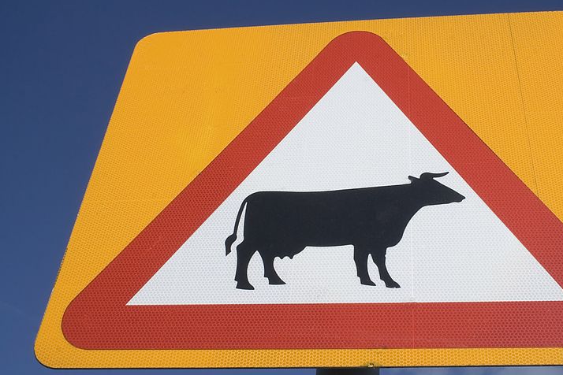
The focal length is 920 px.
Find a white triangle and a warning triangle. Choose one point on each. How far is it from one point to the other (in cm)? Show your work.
White triangle: pixel (359, 161), depth ≈ 107.5 cm
Warning triangle: pixel (323, 288), depth ≈ 98.8 cm
Difference across the image ≈ 14.6 cm
Depth difference = 107.5 - 98.8 = 8.7 cm
Distance = √(difference across the image² + depth difference²) = √(14.6² + 8.7²) = 17.0 cm
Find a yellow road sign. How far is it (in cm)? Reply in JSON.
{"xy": [352, 206], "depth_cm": 103.8}
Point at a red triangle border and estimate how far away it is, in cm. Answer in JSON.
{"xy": [354, 323], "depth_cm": 96.3}
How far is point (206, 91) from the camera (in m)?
1.182
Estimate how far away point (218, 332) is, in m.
0.974
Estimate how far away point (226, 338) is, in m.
0.969
